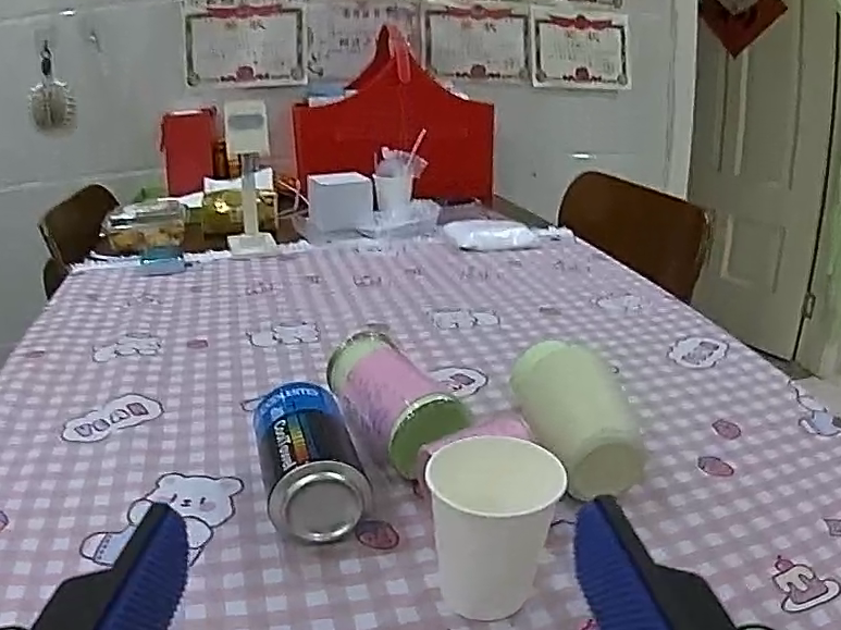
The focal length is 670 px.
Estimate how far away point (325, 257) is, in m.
1.009
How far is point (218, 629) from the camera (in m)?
0.347
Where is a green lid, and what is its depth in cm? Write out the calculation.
Position in the image: (435, 417)
Endpoints: (391, 461), (458, 399)
Apparent size = sqrt((458 - 391)^2 + (461 - 399)^2) = 91 px
Actual size ≈ 6.4 cm
Depth = focal length * actual size / apparent size = 670 * 6.4 / 91 = 47.1 cm
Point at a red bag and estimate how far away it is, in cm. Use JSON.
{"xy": [393, 98], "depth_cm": 129.2}
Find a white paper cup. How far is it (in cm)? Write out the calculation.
Position in the image: (495, 491)
Endpoints: (435, 535), (550, 519)
Apparent size = sqrt((550 - 435)^2 + (535 - 519)^2) = 116 px
Actual size ≈ 6.0 cm
Depth = focal length * actual size / apparent size = 670 * 6.0 / 116 = 34.7 cm
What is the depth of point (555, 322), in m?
0.764
